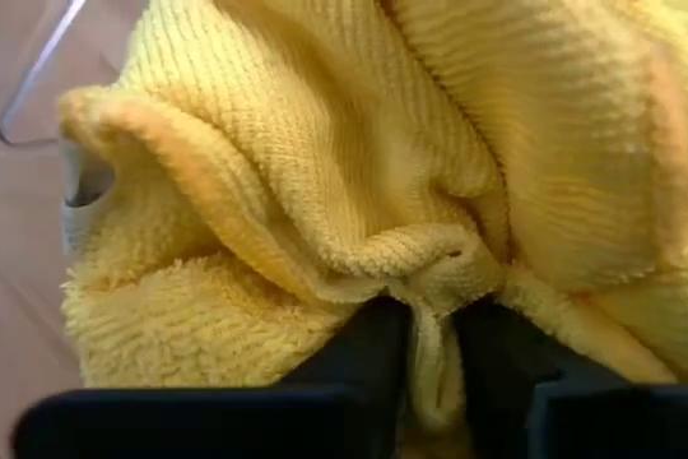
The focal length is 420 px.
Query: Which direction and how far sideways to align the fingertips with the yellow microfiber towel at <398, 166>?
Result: 0.9cm to the left
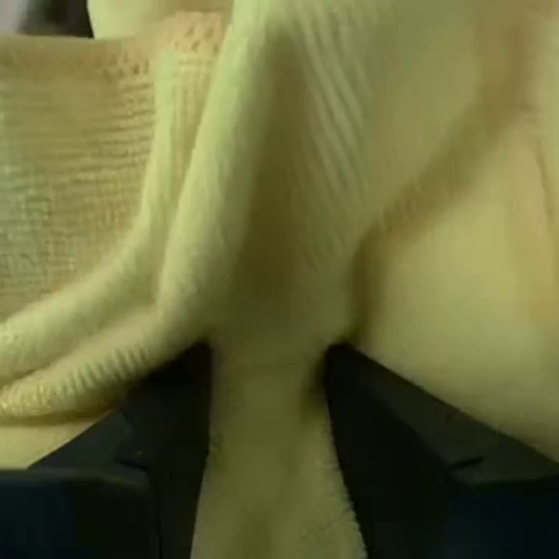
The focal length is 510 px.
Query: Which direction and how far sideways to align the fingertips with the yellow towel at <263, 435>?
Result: 0.3cm to the left
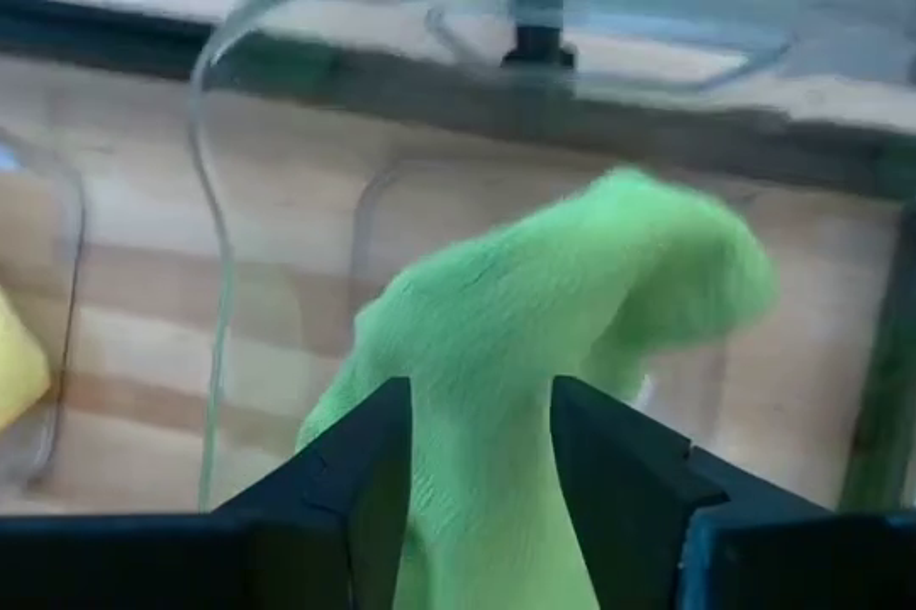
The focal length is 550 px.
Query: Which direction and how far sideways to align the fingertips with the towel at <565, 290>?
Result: 1.8cm to the right
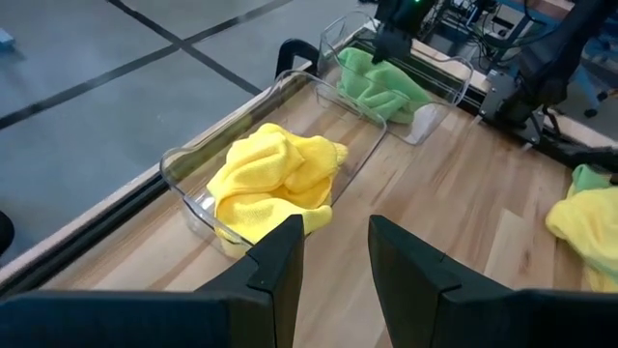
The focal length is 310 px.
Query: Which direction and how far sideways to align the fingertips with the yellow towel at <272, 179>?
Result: 5.4cm to the left
